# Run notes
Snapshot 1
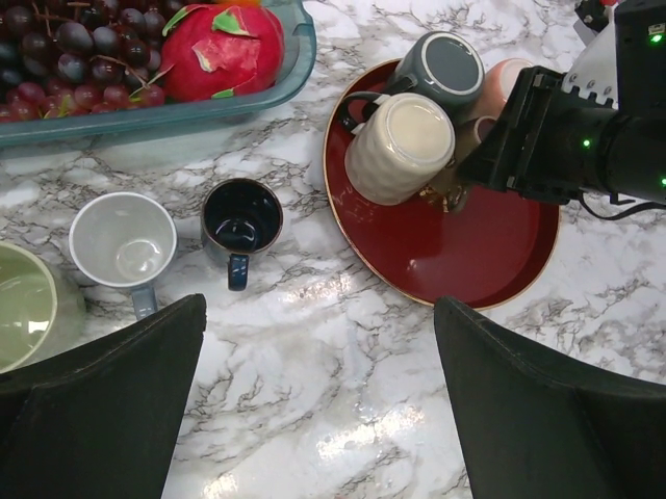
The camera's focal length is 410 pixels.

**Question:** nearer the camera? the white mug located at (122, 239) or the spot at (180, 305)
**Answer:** Closer: the spot at (180, 305)

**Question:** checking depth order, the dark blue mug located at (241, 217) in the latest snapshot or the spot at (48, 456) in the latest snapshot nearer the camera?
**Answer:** It looks like the spot at (48, 456) in the latest snapshot is nearer.

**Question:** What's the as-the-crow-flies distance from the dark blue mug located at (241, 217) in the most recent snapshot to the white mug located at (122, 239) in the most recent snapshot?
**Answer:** Roughly 10.4 cm in a straight line.

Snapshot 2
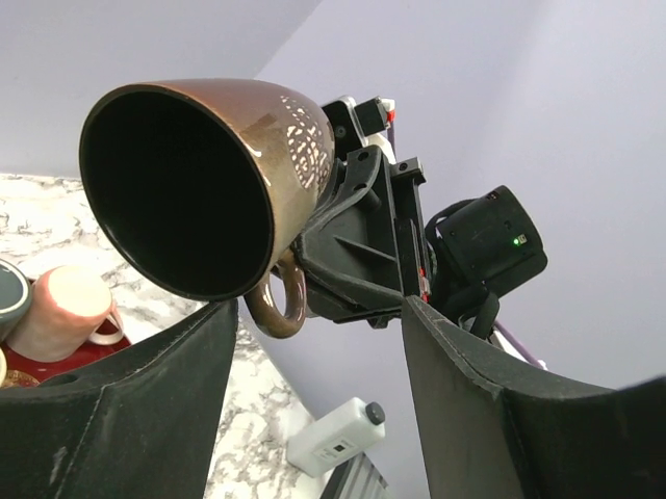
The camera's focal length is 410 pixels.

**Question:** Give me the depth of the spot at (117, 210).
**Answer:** The spot at (117, 210) sits about 13.2 cm away.

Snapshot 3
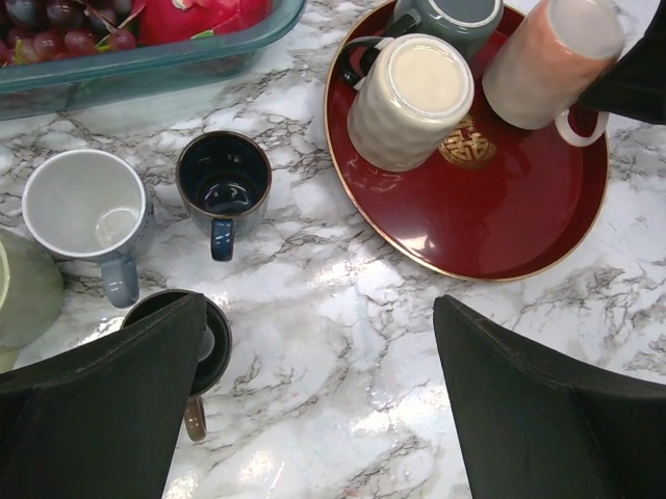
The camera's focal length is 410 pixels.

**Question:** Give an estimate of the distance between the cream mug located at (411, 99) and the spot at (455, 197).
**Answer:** Just about 12.4 cm.

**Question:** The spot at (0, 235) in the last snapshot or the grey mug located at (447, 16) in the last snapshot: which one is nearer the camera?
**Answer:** The spot at (0, 235) in the last snapshot is nearer the lens.

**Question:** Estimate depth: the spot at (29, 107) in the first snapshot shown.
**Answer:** Approximately 32.0 cm.

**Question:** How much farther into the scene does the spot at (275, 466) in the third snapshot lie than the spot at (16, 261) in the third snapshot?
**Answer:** Close to 8.3 cm.

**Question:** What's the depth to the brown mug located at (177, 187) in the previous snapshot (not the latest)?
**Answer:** 14.8 cm, roughly.

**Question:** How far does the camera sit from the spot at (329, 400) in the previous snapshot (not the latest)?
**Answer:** That's 86.4 cm.

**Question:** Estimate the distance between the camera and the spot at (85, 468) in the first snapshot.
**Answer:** 8.0 cm.

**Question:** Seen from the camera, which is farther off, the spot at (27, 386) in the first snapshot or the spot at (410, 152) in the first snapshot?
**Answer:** My answer is the spot at (410, 152) in the first snapshot.

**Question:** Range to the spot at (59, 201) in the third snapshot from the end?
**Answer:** 35.4 cm.

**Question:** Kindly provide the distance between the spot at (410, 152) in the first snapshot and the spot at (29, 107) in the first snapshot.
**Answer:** It's about 31.5 cm.

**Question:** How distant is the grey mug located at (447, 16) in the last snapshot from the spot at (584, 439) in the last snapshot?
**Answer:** Estimated: 35.1 cm.

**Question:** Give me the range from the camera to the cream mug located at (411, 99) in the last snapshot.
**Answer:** It's about 30.8 cm away.

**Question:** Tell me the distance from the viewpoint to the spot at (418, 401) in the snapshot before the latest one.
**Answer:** It's roughly 11.9 cm from the lens.

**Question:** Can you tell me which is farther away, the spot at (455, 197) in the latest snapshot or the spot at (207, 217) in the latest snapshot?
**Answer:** Looks like the spot at (455, 197) in the latest snapshot.

